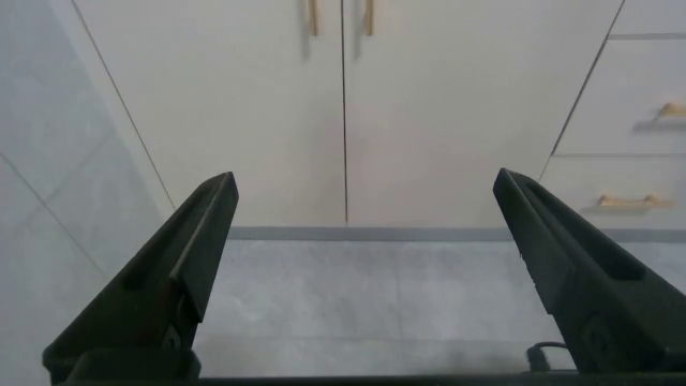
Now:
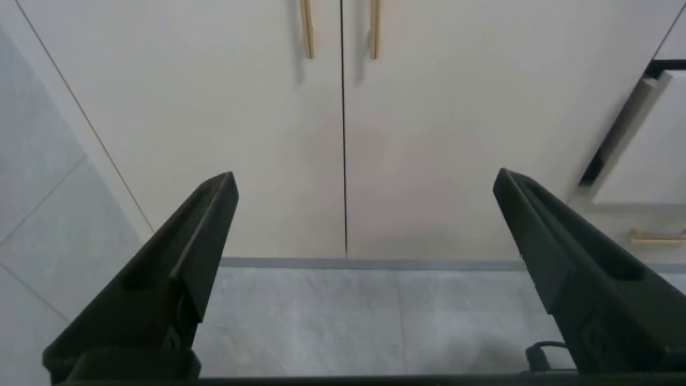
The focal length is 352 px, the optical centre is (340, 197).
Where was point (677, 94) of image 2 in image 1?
[630, 67]
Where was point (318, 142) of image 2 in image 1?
[322, 113]
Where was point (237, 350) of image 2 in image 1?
[247, 310]
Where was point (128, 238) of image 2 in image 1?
[148, 207]
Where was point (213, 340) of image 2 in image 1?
[225, 302]
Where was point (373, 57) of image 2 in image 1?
[369, 35]
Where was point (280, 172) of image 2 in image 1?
[287, 142]
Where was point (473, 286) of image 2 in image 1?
[463, 255]
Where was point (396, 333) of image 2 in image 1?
[392, 295]
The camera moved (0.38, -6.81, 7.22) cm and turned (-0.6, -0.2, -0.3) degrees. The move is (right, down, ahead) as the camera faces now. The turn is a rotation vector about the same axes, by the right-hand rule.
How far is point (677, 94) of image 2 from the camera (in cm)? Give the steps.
Same point in image 1: (630, 67)
Lens distortion: small
Without the rotation = (630, 67) rotated by (0.6, 0.2, 0.3) degrees = (634, 64)
Parallax in x = 634 - 677 = -43 px
Pixels from centre = 634 - 340 = 294 px
Depth = (focal length * move right - pixels from centre * move ahead) / parallax = (352 * 0.38 - 294 * 7.22) / (-43) = (133.76 - 2122.68) / (-43) = -1988.92 / (-43) = 46.3 cm
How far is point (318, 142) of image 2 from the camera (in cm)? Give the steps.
Same point in image 1: (322, 113)
Lens distortion: small
Without the rotation = (322, 113) rotated by (0.6, 0.2, 0.3) degrees = (324, 109)
Parallax in y = 109 - 142 = -33 px
Pixels from centre = 109 - 197 = -88 px
Depth = (focal length * move down - pixels from centre * move ahead) / parallax = (352 * (-6.81) - (-88) * 7.22) / (-33) = (-2397.12 - (-635.36)) / (-33) = -1761.76 / (-33) = 53.4 cm
